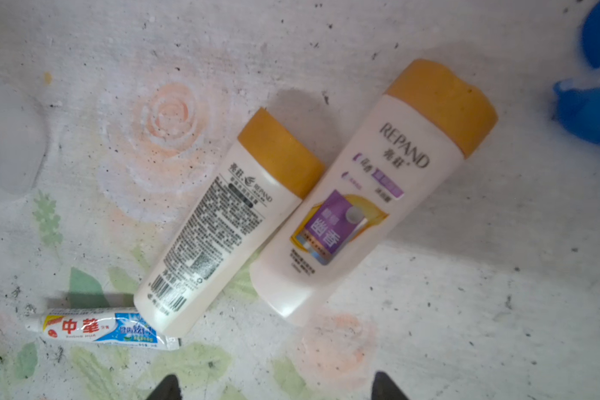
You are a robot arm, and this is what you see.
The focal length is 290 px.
If I drew a straight line from the toothpaste tube at (120, 326) to the white orange-capped bottle at (432, 119), how long would it be in cm? Tell me briefly.
Answer: Looks like 19.7 cm.
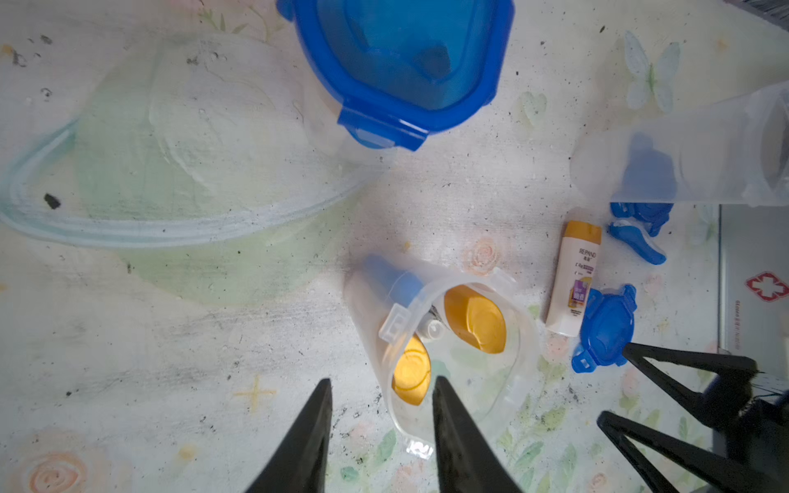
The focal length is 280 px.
If I drew a straight line from the bottle at (582, 240) to the blue lid at (606, 329), how long would it be in cm? Tell me briefly.
Answer: Looks like 12.9 cm.
